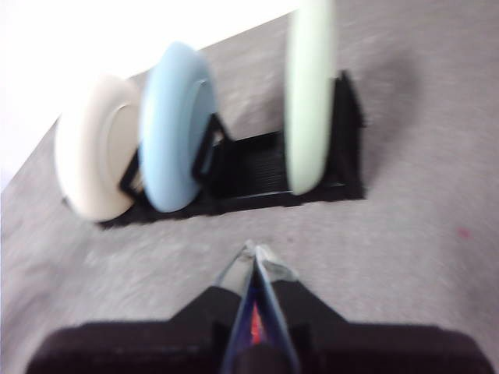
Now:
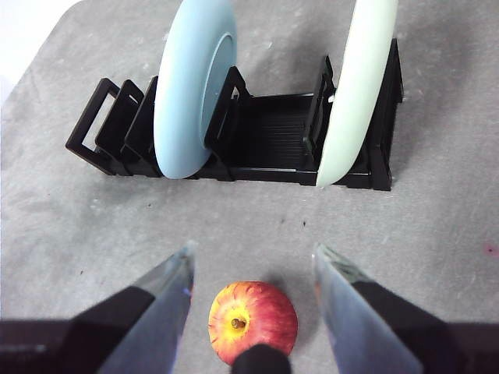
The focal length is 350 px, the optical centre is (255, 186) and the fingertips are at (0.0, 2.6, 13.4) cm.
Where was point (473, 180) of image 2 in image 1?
[438, 178]
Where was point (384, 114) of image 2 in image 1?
[344, 124]
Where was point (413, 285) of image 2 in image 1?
[399, 278]
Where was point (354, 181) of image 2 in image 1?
[331, 194]
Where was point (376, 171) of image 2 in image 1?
[348, 182]
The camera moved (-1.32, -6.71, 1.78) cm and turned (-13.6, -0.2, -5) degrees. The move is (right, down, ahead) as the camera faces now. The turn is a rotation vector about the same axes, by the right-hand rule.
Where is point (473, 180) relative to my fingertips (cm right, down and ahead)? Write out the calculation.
In image 1: (438, 178)
Lens distortion: small
Corrected for the turn = (438, 178) rotated by (13.6, 0.2, 5) degrees = (449, 110)
Parallax in y = 110 − 180 = -70 px
Pixels from centre = 110 − 186 = -76 px
Depth = (focal length × move down − pixels from centre × move ahead) ÷ parallax = (350 × (-6.71) − (-76) × 1.78) ÷ (-70) = (-2348.5 − (-135.28)) ÷ (-70) = -2213.22 ÷ (-70) = 31.6 cm
Right of the camera ≈ 19.4 cm
Down from the camera ≈ -0.5 cm
From the fingertips = (right, down, depth) − fingertips = (19.4, -0.5, 31.6) − (0.0, 2.6, 13.4) = (19.4, -3.1, 18.2) cm
Would closing now pinch that exact spot? no
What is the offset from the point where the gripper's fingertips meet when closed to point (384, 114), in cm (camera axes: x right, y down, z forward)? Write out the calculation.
In image 1: (344, 124)
Lens distortion: small
Corrected for the turn = (344, 124) rotated by (13.6, 0.2, 5) degrees = (361, 42)
Parallax in y = 42 − 114 = -72 px
Pixels from centre = 42 − 186 = -144 px
Depth = (focal length × move down − pixels from centre × move ahead) ÷ parallax = (350 × (-6.71) − (-144) × 1.78) ÷ (-72) = (-2348.5 − (-256.32)) ÷ (-72) = -2092.18 ÷ (-72) = 29.1 cm
Right of the camera = (x − centre x) × depth ÷ focal length = (384 − 255) × 29.1 ÷ 350 = 10.7 cm
Down from the camera = (y − centre y) × depth ÷ focal length = (114 − 186) × 29.1 ÷ 350 = -6.0 cm
From the fingertips = (right, down, depth) − fingertips = (10.7, -6.0, 29.1) − (0.0, 2.6, 13.4) = (10.7, -8.6, 15.7) cm
Would closing now pinch that exact spot? no
